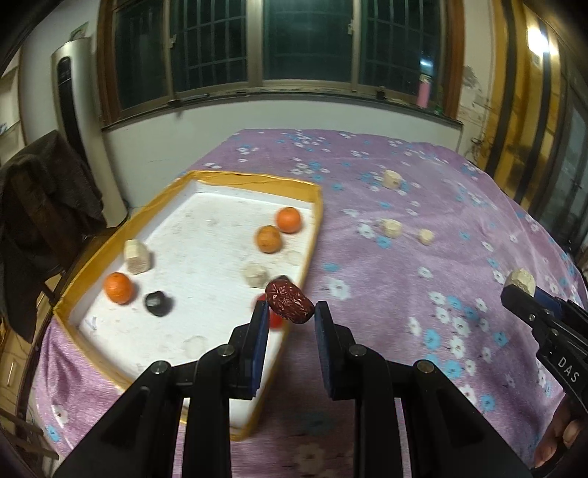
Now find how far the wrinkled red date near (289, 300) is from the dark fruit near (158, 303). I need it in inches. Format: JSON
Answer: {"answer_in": 5.6}
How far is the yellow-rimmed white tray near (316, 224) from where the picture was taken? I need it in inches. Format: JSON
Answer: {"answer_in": 9.4}
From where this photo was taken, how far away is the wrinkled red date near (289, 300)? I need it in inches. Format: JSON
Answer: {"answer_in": 4.4}
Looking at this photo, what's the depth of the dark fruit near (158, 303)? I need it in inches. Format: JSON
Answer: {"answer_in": 7.1}
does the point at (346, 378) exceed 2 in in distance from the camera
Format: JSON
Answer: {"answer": true}
